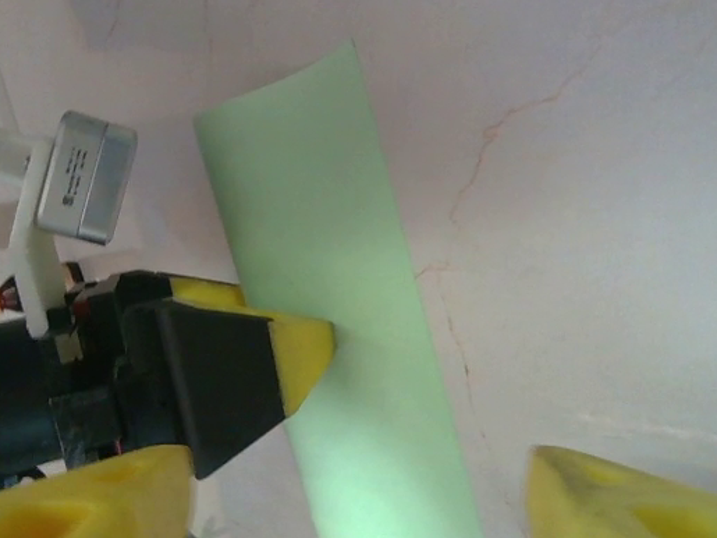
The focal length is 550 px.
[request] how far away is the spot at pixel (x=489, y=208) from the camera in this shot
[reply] Its depth is about 0.158 m.
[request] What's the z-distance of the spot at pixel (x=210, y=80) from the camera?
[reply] About 0.265 m.
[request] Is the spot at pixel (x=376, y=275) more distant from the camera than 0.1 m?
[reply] Yes
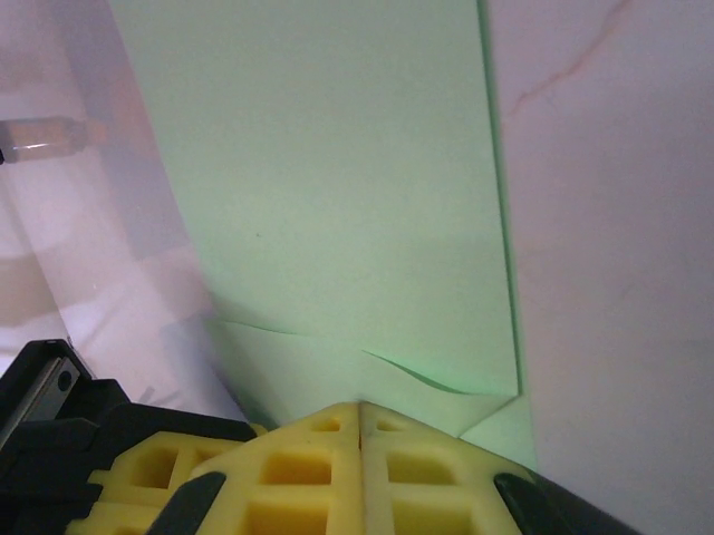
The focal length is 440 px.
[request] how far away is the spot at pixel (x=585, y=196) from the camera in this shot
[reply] Its depth is about 0.047 m.
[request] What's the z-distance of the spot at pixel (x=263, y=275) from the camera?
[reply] About 0.108 m.
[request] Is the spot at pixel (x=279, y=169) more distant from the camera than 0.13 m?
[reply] No
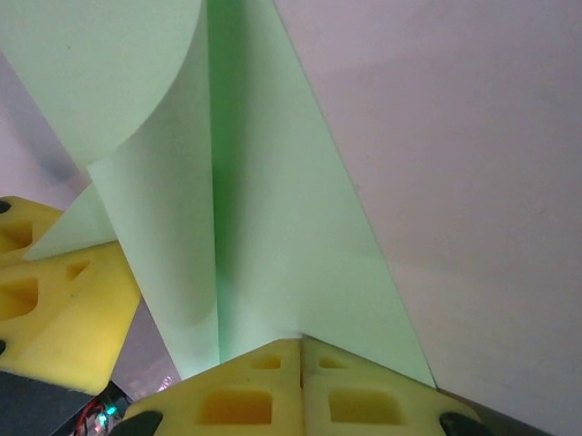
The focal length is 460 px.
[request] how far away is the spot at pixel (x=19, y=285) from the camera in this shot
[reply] Its depth is about 0.110 m.
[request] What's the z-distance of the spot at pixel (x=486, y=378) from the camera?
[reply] About 0.063 m.
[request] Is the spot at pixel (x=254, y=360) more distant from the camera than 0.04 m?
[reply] Yes
